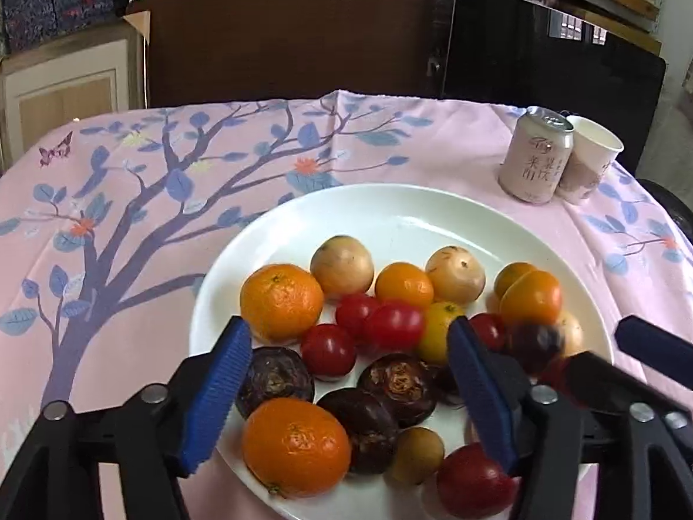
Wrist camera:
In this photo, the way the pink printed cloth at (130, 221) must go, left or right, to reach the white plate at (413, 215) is right.
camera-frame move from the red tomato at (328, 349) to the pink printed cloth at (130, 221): 17.7 cm to the left, 6.8 cm up and 9.6 cm forward
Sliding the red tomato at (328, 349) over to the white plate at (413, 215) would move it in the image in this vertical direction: up.
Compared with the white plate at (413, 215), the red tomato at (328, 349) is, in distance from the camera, closer.
